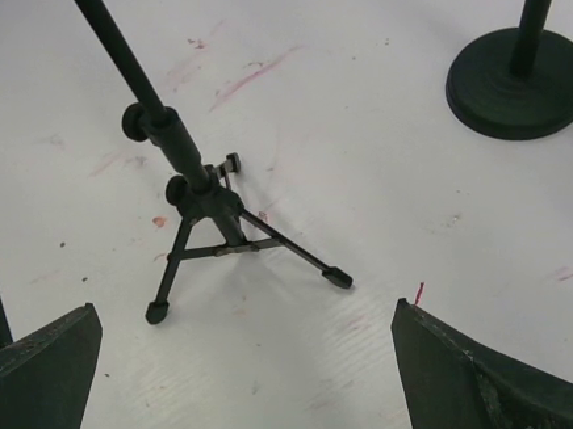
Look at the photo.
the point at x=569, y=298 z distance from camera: 13.8 in
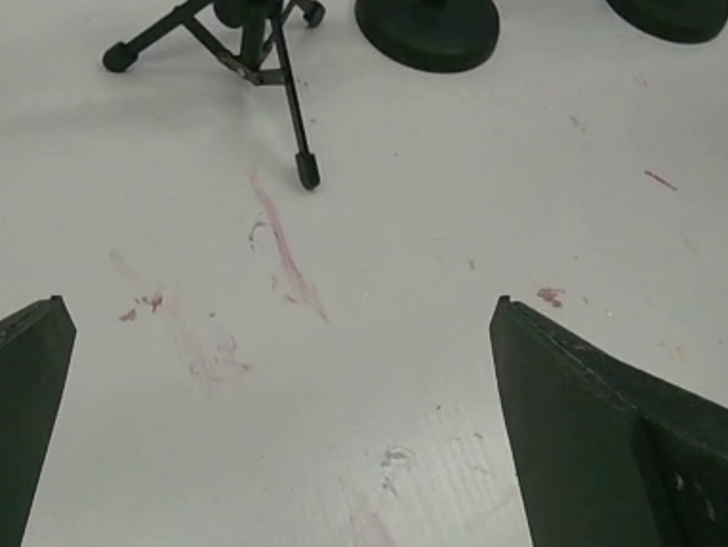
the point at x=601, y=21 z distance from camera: 23.8 in
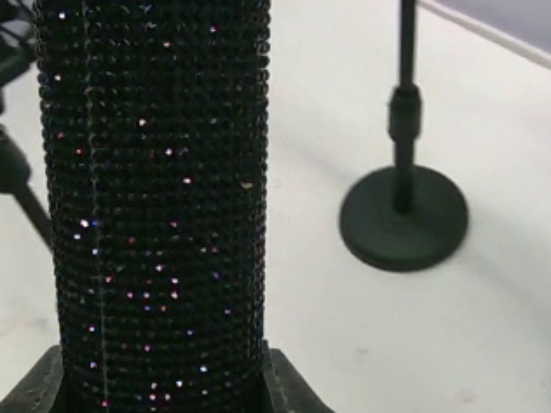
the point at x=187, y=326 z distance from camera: 4.1 in
